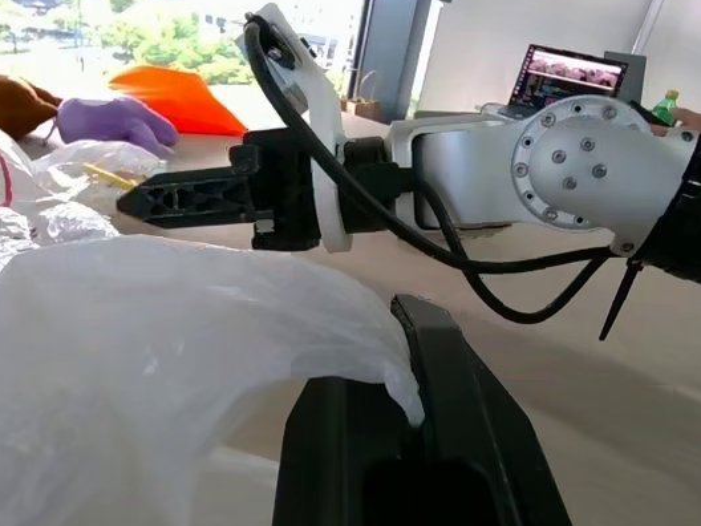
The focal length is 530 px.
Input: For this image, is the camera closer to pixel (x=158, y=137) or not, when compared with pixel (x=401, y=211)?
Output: no
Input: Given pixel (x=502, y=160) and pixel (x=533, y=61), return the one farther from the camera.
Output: I'd go with pixel (x=533, y=61).
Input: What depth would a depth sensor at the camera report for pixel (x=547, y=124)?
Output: Pixel (x=547, y=124) sits about 8.6in away.
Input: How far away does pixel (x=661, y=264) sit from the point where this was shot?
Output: Roughly 9.1in from the viewpoint.
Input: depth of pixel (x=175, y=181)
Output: Depth: 9.5in.
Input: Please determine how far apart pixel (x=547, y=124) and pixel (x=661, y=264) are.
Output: Just about 3.1in.
